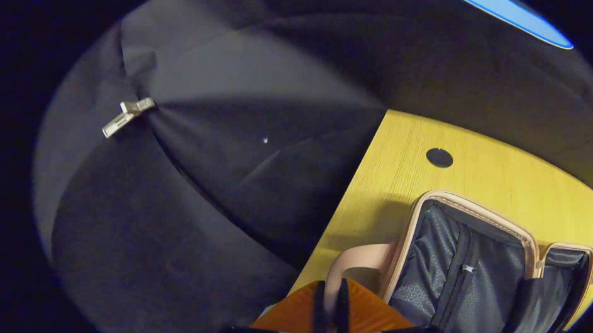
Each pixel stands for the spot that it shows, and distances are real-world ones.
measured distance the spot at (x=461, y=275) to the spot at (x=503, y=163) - 29 cm
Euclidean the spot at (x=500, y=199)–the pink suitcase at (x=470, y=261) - 16 cm
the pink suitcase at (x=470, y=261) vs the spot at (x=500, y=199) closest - The pink suitcase at (x=470, y=261)
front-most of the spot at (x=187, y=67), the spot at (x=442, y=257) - The spot at (x=442, y=257)
